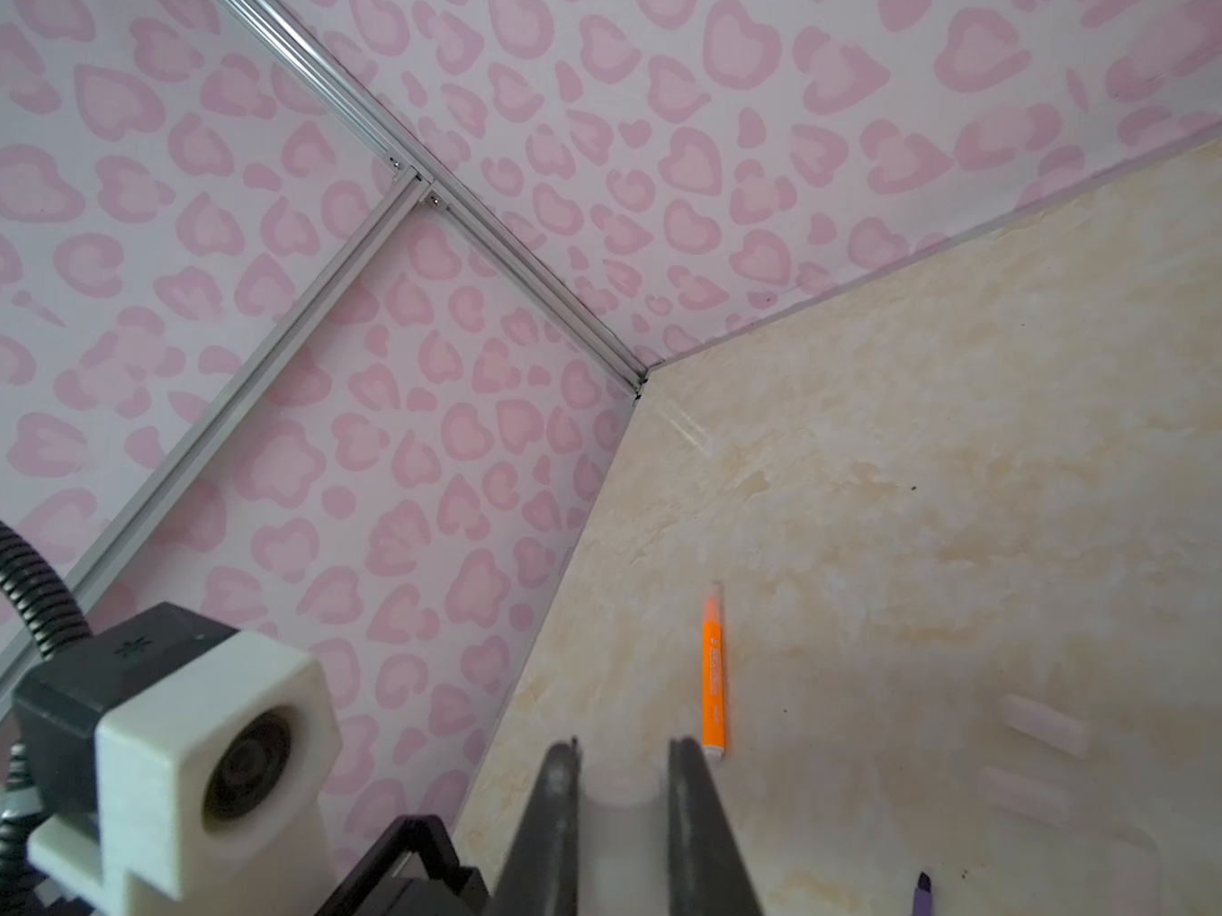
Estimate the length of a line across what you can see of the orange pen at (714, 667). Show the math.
True size ≈ 13.8 cm
Endpoints: (714, 581), (714, 759)
Apparent size = 759 - 581 = 178 px
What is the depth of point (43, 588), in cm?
14.9
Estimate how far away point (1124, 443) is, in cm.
34.8
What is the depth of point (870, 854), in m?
0.325
